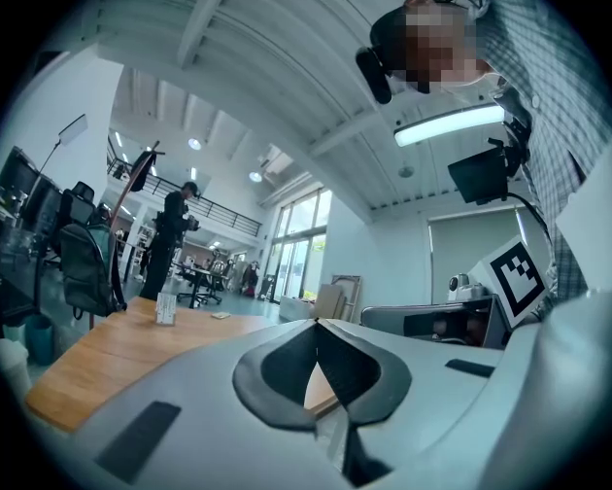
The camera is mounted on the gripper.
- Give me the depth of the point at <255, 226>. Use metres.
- 6.6 m.
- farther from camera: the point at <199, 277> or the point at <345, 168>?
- The point at <345, 168>.
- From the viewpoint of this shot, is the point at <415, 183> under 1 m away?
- No.
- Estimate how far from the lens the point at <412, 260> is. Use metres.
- 2.3 m.
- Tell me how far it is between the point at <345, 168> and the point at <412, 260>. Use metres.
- 2.0 m.
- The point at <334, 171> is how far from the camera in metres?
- 2.2 m.
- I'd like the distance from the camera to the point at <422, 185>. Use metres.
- 2.0 m.
